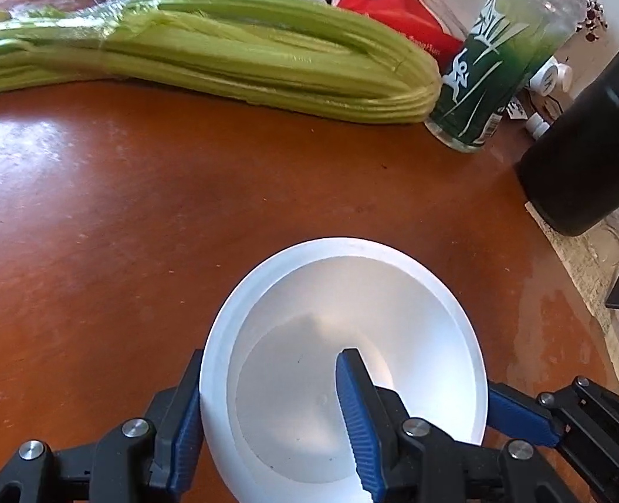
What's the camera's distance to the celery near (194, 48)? 19.1 centimetres
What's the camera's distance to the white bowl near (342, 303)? 15.0 centimetres
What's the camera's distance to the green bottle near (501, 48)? 20.0 centimetres
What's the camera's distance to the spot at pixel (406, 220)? 23.0 centimetres
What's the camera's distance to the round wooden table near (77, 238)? 16.2 centimetres
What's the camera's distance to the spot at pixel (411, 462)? 7.0 centimetres
